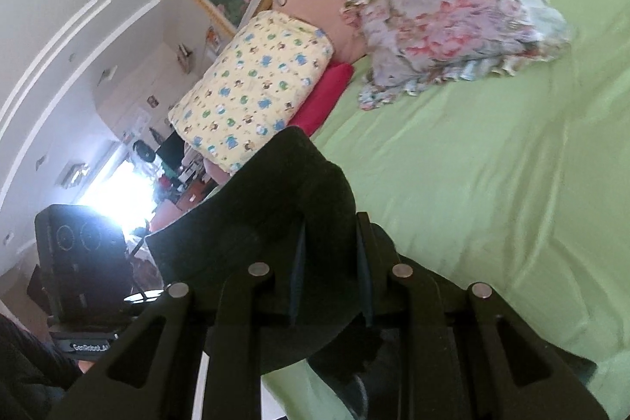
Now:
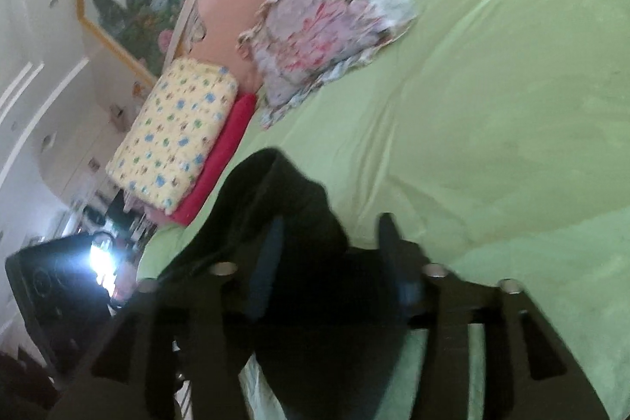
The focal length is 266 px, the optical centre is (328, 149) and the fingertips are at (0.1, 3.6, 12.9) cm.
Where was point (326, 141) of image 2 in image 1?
[462, 157]
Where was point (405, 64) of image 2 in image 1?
[561, 95]
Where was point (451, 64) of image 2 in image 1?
[621, 125]
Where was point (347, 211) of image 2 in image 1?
[496, 264]
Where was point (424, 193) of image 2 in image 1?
[595, 281]
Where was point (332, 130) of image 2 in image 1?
[469, 144]
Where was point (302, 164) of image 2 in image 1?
[425, 174]
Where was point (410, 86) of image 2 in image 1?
[573, 128]
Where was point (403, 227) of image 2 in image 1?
[567, 311]
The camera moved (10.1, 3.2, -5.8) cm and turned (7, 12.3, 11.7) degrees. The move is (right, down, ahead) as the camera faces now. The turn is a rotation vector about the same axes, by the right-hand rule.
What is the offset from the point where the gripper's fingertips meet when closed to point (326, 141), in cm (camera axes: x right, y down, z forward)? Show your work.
Match in image 1: (462, 157)
Lens distortion: too large to triangulate
Depth ≈ 37.8 cm
Right of the camera = (x − centre x) × depth ÷ focal length = (326 − 328) × 37.8 ÷ 266 = -0.3 cm
Down from the camera = (y − centre y) × depth ÷ focal length = (141 − 149) × 37.8 ÷ 266 = -1.1 cm
From the fingertips = (right, down, depth) − fingertips = (-0.3, -1.1, 37.8) − (0.1, 3.6, 12.9) = (-0.4, -4.7, 24.9) cm
Would closing now pinch that exact spot? no
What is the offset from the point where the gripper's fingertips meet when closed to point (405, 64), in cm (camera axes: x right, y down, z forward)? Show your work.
Match in image 1: (561, 95)
Lens distortion: too large to triangulate
Depth ≈ 32.7 cm
Right of the camera ≈ 10.1 cm
Down from the camera ≈ -11.2 cm
From the fingertips = (right, down, depth) − fingertips = (10.1, -11.2, 32.7) − (0.1, 3.6, 12.9) = (10.0, -14.8, 19.8) cm
Would closing now pinch that exact spot? no
